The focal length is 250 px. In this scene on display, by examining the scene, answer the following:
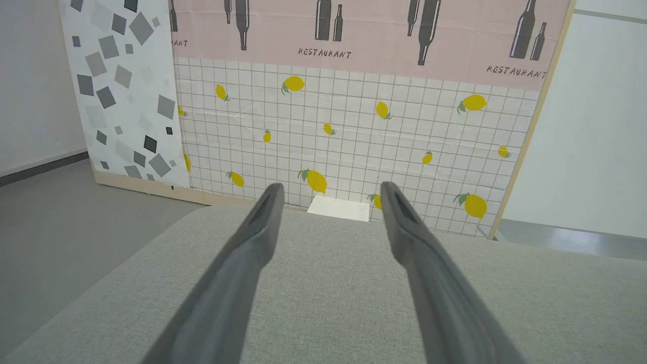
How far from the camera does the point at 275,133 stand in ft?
3.012

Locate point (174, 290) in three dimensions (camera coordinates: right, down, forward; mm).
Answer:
(-170, 138, 280)

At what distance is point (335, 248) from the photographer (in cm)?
35.9

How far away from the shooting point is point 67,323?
241 millimetres

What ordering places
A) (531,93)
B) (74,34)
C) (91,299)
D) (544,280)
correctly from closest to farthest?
(91,299), (544,280), (531,93), (74,34)

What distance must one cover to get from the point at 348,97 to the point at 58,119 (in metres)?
1.630

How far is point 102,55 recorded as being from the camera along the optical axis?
0.930m

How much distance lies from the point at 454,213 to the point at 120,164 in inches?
57.12

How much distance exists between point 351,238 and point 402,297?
0.405 feet

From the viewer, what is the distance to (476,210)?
2.865 feet

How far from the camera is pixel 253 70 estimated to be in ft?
2.777

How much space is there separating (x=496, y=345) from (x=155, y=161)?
1.280m

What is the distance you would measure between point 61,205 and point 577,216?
2.239 m

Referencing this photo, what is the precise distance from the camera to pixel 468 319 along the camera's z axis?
0.053 meters

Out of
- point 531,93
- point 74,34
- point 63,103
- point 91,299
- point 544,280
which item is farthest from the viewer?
point 63,103

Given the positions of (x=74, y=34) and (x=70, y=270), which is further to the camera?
(x=74, y=34)

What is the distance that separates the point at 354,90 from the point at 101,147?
1.169 metres

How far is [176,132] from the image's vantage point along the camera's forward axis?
0.994 metres

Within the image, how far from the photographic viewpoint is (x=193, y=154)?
1.024 meters

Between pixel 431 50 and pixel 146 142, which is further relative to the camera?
pixel 146 142

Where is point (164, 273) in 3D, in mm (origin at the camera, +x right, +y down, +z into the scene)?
(-199, 129, 308)

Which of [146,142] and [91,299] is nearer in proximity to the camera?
[91,299]

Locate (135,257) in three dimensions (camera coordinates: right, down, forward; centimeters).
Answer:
(-26.5, 12.2, 34.3)
